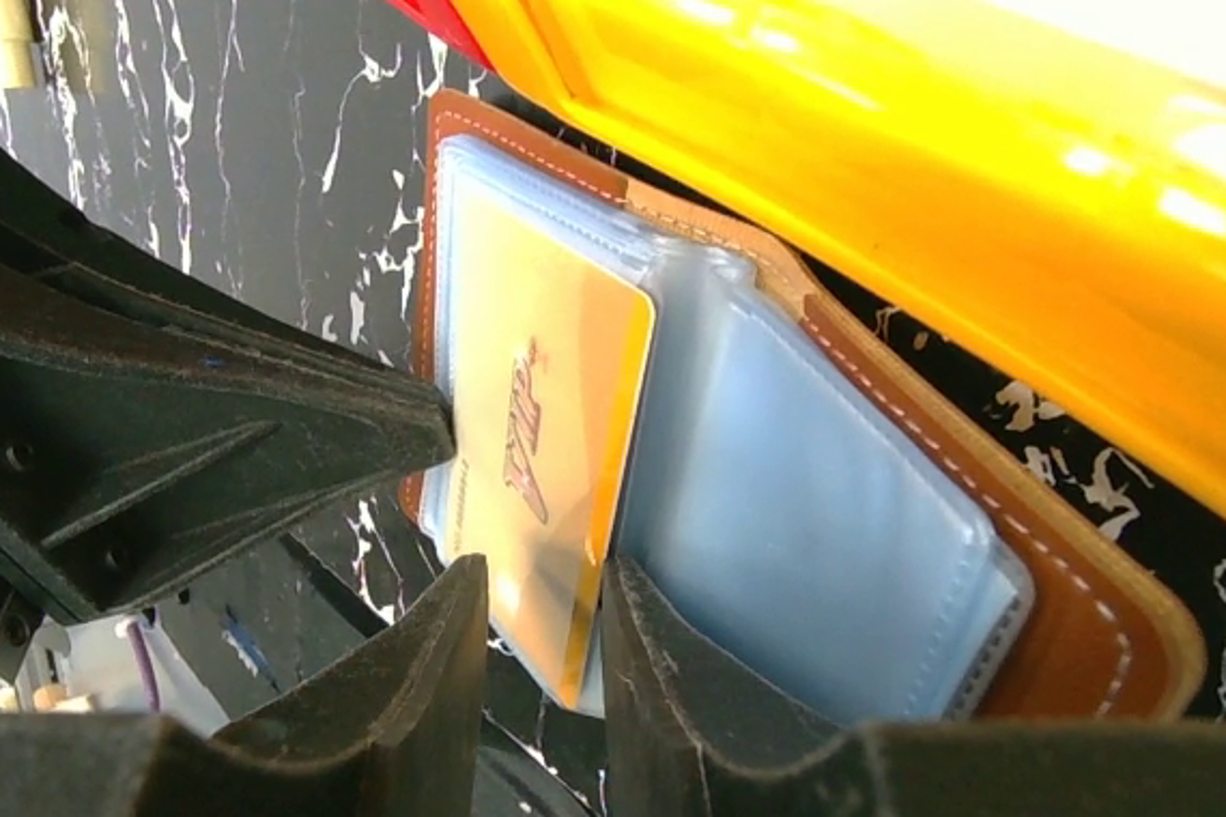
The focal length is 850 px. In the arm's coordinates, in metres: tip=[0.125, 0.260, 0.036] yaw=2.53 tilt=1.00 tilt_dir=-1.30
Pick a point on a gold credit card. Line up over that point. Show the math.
Gold credit card: pixel (551, 327)
Going straight down, the gripper lands at: (563, 568)
Gap right in the image ≈ 0.000 m
Gap up in the image ≈ 0.044 m
Image right, in the arm's axes = (cos(yaw), sin(yaw)) = (cos(2.53), sin(2.53)) = (-0.819, 0.574)
Image up, in the arm's axes = (-sin(yaw), cos(yaw)) = (-0.574, -0.819)
Move = gap right × image right + gap up × image up = 0.000 × (-0.819, 0.574) + 0.044 × (-0.574, -0.819) = (-0.025, -0.036) m
New position = tip + move = (0.125, 0.260) + (-0.025, -0.036) = (0.100, 0.224) m
Length of the move = √((-0.025)² + (-0.036)²) = 0.044 m
Lined up to begin with (within 0.02 m)? 0.044 ≥ 0.02, so no
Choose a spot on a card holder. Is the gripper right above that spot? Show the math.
Card holder: pixel (1110, 648)
Going straight down, the gripper lands at: (563, 568)
Gap right in the image ≈ 0.084 m
Gap up in the image ≈ 0.018 m (measured in the arm's xy plane; from this camera angle, the point appears below the landing spot)
Image right, in the arm's axes = (cos(yaw), sin(yaw)) = (cos(2.53), sin(2.53)) = (-0.819, 0.574)
Image up, in the arm's axes = (-sin(yaw), cos(yaw)) = (-0.574, -0.819)
Move = gap right × image right + gap up × image up = 0.084 × (-0.819, 0.574) + 0.018 × (-0.574, -0.819) = (-0.079, 0.033) m
New position = tip + move = (0.125, 0.260) + (-0.079, 0.033) = (0.046, 0.293) m
Length of the move = √((-0.079)² + 0.033²) = 0.086 m
Lined up (within 0.02 m)? 0.086 ≥ 0.02, so no
